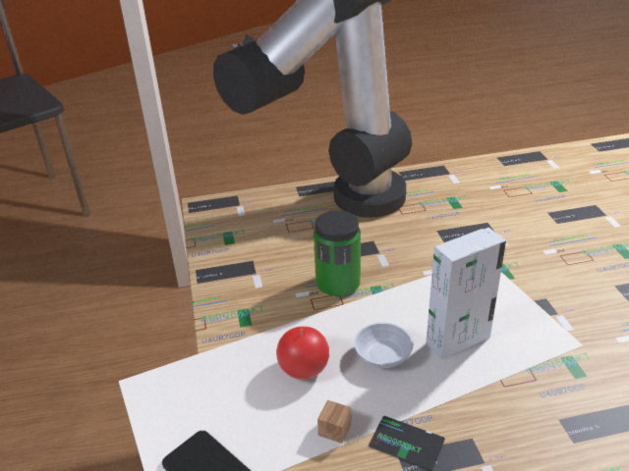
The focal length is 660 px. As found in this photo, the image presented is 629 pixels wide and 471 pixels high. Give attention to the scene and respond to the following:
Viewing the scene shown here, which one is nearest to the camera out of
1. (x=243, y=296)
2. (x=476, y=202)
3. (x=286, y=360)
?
(x=286, y=360)

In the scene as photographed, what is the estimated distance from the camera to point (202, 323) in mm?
1047

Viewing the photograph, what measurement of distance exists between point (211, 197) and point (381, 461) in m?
0.694

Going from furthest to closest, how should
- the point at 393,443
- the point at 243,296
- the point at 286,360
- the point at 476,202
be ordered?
the point at 476,202 > the point at 243,296 > the point at 286,360 > the point at 393,443

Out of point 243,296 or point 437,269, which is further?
point 243,296

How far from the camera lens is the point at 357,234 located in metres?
1.037

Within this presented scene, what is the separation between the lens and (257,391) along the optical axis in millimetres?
931

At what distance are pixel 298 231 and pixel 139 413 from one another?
1.538ft

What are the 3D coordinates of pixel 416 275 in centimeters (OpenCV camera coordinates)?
(17.2, 6.7, 112.4)

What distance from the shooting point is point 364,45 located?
1116 millimetres

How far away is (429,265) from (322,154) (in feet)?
5.955

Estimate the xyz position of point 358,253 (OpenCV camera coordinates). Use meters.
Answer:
(0.069, 0.029, 1.052)

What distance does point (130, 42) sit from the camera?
5.627 feet

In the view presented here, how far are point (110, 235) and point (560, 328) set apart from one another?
1.853 metres

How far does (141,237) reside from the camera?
244.5cm

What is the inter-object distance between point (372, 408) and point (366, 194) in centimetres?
48.6

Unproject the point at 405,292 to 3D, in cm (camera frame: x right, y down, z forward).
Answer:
(14.9, 9.4, 108.8)

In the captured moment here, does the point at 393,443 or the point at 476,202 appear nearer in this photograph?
the point at 393,443

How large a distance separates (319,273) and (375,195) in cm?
26.3

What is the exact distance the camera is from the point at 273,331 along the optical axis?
102.6 centimetres

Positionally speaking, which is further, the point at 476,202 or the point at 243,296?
the point at 476,202

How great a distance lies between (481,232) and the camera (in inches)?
35.76

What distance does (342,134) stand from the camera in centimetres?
120.5
